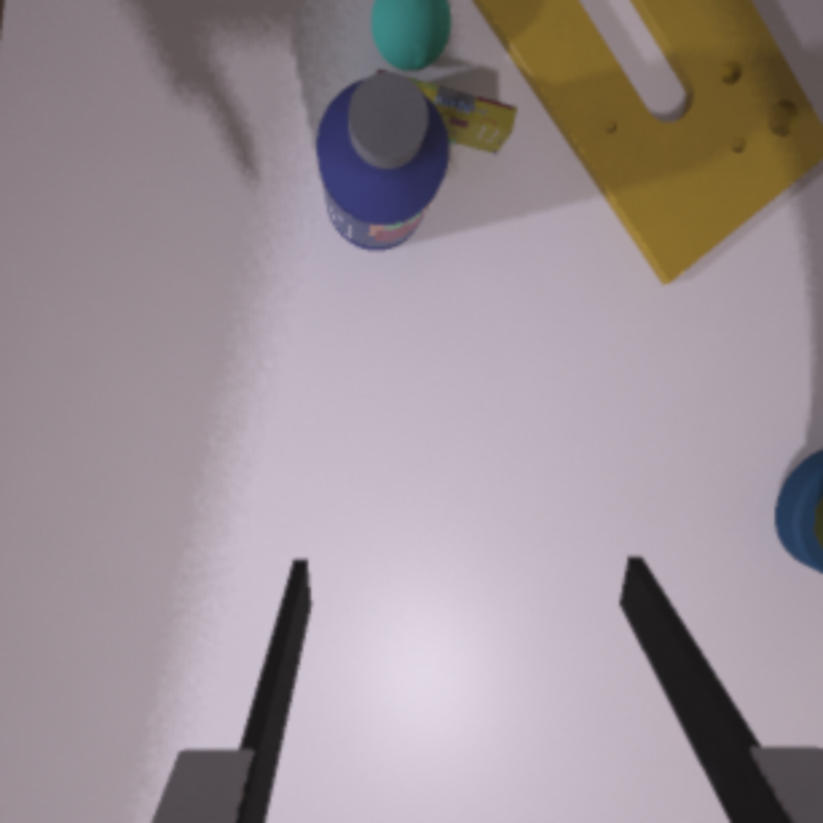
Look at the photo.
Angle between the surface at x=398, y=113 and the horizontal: 0 degrees
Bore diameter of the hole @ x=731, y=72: 0.5 inches
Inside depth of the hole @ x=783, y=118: 0.3 inches
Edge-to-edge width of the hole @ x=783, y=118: 0.8 inches
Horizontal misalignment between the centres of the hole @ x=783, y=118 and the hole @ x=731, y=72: 1.7 inches
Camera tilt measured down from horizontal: 82 degrees
